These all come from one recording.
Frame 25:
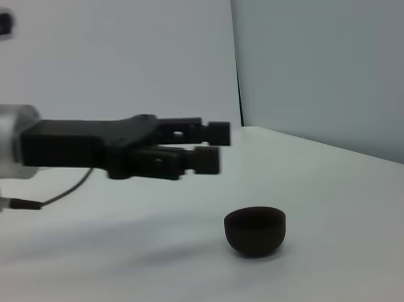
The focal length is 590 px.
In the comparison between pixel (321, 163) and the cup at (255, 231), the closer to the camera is the cup at (255, 231).
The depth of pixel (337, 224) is 0.53 meters.
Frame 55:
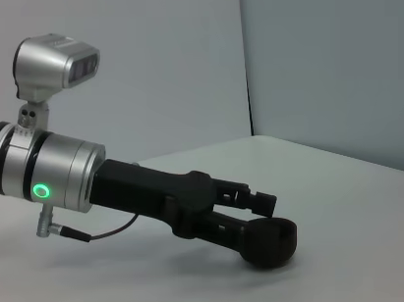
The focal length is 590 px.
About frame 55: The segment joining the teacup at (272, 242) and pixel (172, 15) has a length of 0.48 meters.
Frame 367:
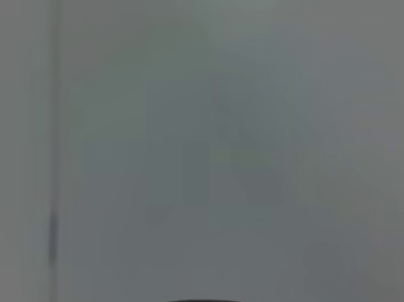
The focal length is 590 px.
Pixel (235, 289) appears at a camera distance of 0.45 meters.
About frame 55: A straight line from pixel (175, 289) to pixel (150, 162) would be 0.41 meters long.
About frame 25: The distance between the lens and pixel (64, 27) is 0.79 meters.
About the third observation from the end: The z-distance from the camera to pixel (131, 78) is 0.85 meters.
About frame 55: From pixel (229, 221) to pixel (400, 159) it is 0.32 meters.
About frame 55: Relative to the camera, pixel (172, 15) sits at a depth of 0.86 meters.
